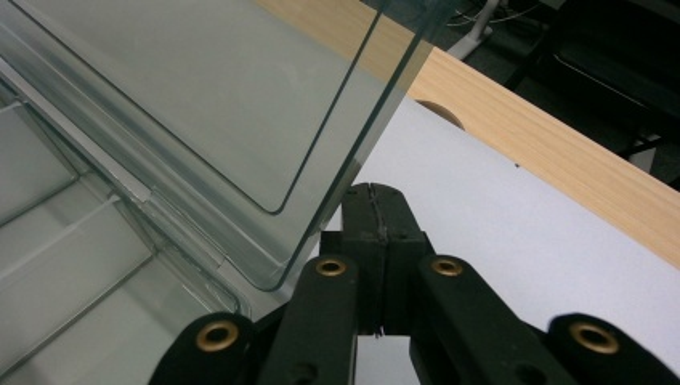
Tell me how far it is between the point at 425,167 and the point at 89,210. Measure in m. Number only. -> 0.148
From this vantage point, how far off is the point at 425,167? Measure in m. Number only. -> 0.176
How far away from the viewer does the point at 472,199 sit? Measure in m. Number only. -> 0.170
